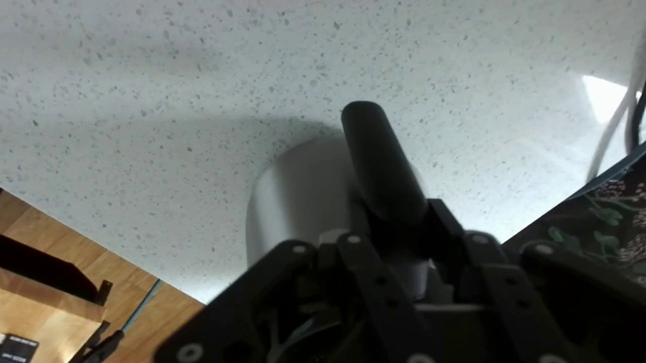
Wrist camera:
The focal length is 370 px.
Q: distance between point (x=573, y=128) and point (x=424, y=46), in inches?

7.4in

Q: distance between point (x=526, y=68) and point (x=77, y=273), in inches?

24.6in

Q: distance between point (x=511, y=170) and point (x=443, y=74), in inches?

5.4in

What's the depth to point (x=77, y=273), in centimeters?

54.4cm

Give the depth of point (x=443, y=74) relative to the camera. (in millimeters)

300mm

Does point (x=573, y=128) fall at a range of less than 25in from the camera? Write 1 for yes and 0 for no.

1

